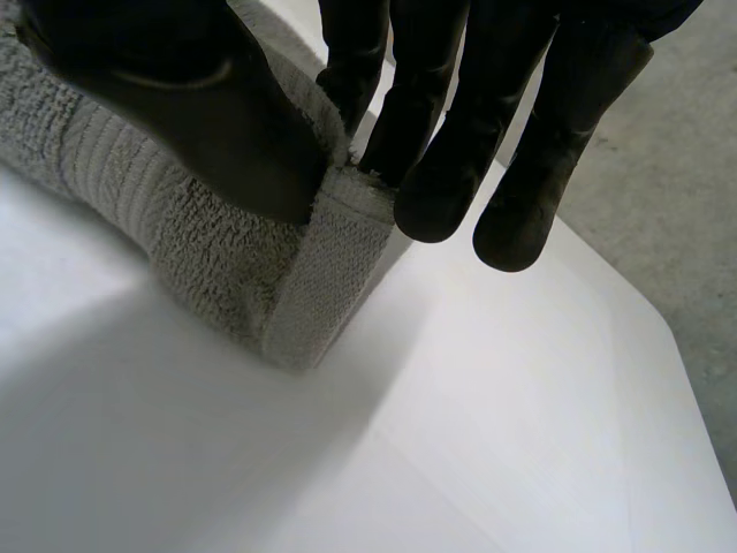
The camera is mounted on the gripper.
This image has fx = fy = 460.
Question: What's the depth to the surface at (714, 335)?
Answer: It's 610mm away.

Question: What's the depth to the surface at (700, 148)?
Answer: It's 542mm away.

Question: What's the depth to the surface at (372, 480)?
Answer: It's 159mm away.

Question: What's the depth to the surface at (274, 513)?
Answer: It's 133mm away.

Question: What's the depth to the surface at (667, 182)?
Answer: It's 569mm away.

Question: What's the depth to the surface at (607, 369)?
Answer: It's 353mm away.

